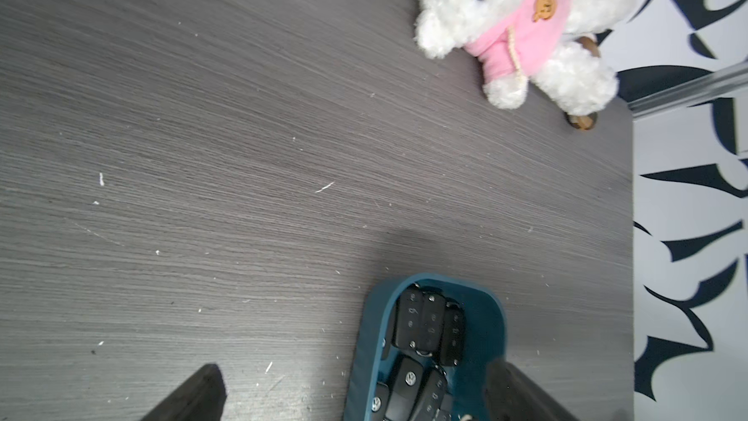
Looking through the camera, the box @ [361, 370] is about 26.7 cm away.
To line the gripper up with the box @ [361, 370], it needs to move 1.0 cm right.
